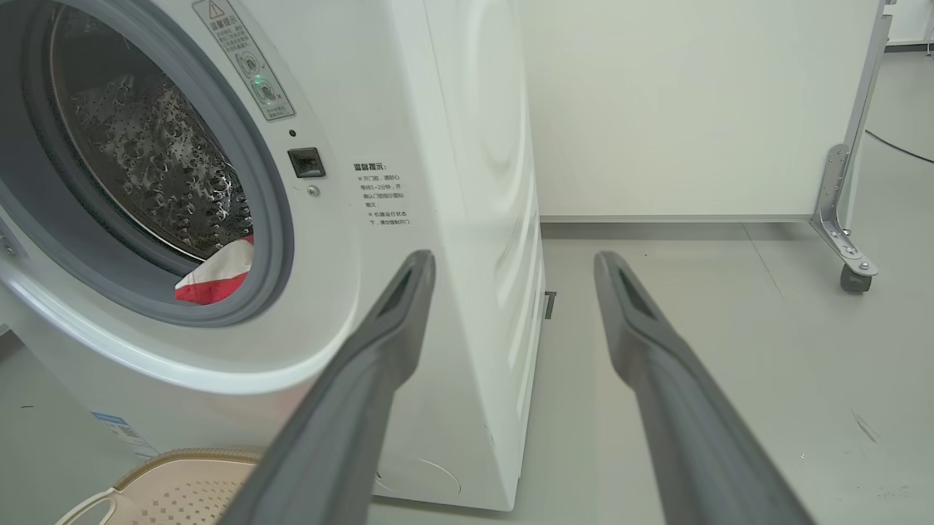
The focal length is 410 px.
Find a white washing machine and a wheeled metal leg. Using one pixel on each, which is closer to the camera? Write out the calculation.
White washing machine: at (242, 81), depth ≈ 26.6 cm
Wheeled metal leg: at (858, 272), depth ≈ 71.8 cm
Depths: 26.6 < 71.8
Closer to the camera: white washing machine
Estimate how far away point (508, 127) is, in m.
0.510
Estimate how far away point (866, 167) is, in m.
1.163
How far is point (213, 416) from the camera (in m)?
0.477
